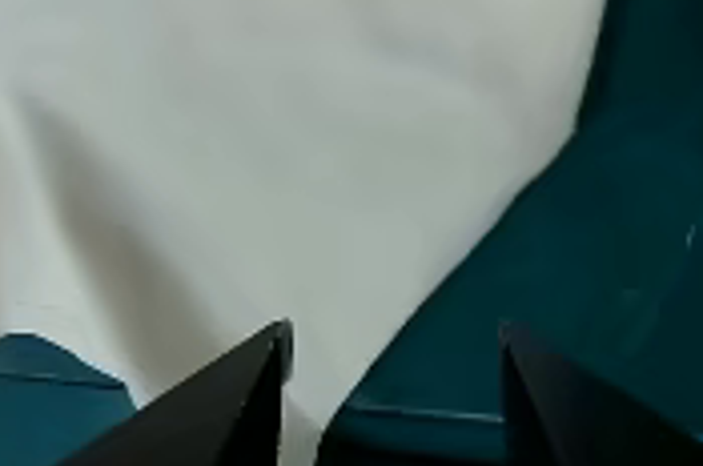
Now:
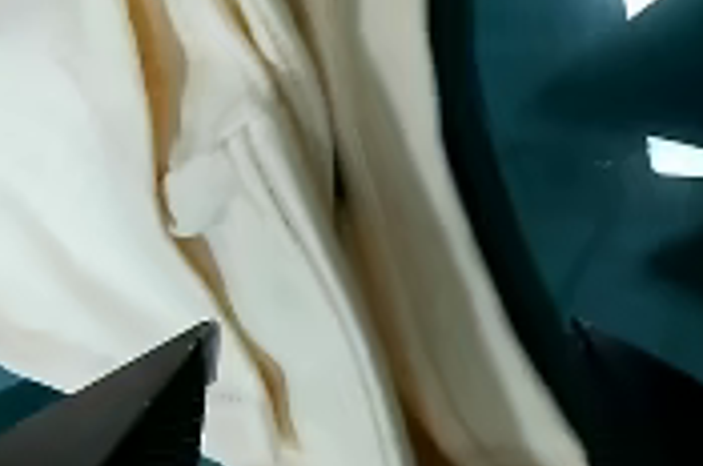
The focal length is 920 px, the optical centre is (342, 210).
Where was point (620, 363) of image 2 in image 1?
on the gripper
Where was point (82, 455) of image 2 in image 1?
on the gripper
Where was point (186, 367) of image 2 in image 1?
on the gripper
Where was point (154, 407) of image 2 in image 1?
on the gripper
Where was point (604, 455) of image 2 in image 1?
on the gripper
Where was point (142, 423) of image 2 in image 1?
on the gripper
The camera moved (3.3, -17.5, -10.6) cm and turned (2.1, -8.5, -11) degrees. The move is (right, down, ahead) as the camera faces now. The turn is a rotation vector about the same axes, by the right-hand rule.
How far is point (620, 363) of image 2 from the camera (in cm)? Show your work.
Match in image 1: it moves with the camera, so can't triangulate
Depth: about 14.2 cm
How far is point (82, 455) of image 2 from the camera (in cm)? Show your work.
Match in image 1: it moves with the camera, so can't triangulate
Depth: about 11.5 cm
